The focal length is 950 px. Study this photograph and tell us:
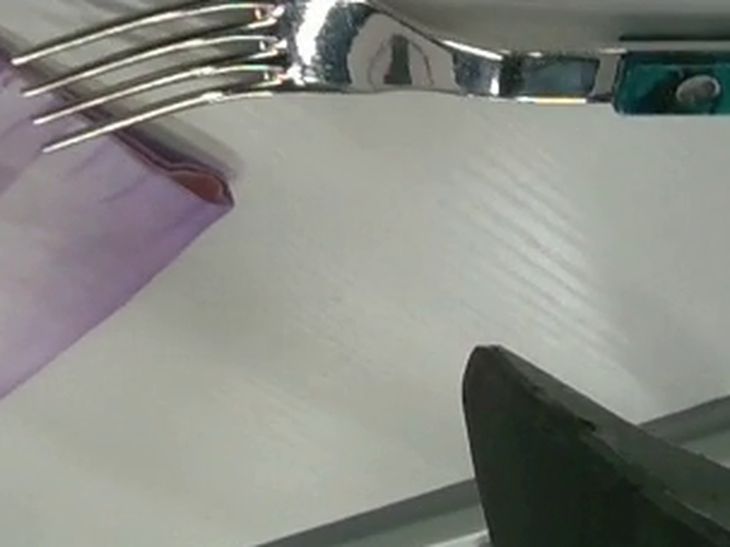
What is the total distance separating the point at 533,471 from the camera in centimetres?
12.2

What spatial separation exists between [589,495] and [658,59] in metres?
0.076

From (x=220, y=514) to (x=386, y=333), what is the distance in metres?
0.136

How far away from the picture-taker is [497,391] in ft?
0.449

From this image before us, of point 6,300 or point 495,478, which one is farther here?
point 6,300

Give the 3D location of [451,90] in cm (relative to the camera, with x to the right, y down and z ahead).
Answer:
(1.4, -3.1, 16.1)

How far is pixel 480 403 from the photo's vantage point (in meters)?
0.145

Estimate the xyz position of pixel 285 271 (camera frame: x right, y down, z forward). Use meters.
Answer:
(-0.019, -0.001, 0.218)

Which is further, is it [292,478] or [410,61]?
[292,478]

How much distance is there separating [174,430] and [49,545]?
134 millimetres

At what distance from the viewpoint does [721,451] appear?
266 millimetres

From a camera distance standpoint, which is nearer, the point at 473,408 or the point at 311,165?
the point at 473,408

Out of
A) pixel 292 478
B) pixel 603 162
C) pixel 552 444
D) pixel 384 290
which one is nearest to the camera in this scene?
pixel 552 444

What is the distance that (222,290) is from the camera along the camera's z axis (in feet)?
0.740

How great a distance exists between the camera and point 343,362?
9.77 inches

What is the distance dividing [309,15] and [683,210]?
0.279ft

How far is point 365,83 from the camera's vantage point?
0.542 feet

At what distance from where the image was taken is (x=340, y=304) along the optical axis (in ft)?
0.745

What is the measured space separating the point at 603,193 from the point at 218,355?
0.110 meters

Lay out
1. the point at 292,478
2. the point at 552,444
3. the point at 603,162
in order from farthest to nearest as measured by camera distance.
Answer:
the point at 292,478 > the point at 603,162 > the point at 552,444

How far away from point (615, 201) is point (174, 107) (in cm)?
8.8

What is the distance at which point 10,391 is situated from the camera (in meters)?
0.267

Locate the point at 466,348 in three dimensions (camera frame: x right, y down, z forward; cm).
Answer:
(2.4, 1.8, 23.9)
